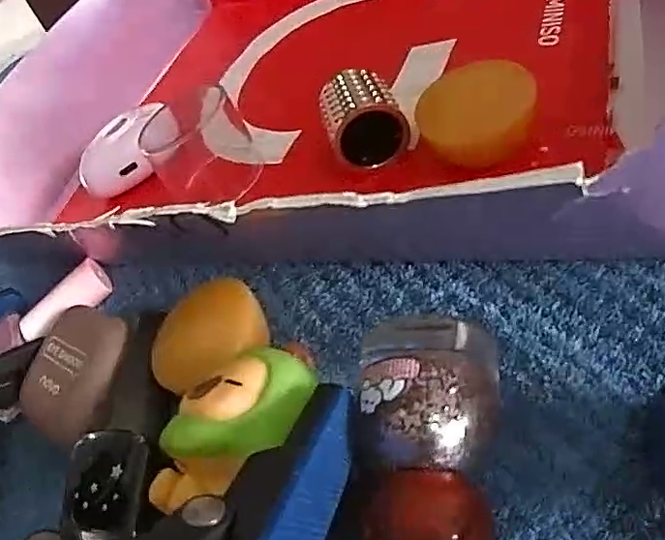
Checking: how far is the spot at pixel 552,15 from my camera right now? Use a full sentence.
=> Relative to the camera, the spot at pixel 552,15 sits at a depth of 202 millimeters.
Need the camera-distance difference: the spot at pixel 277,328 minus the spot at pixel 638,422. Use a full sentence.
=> Relative to the spot at pixel 638,422, the spot at pixel 277,328 is further back by 63 millimeters.
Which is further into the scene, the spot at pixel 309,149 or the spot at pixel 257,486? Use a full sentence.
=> Between the spot at pixel 257,486 and the spot at pixel 309,149, the one that lies farther from the camera is the spot at pixel 309,149.
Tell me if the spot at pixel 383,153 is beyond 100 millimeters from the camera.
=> Yes.
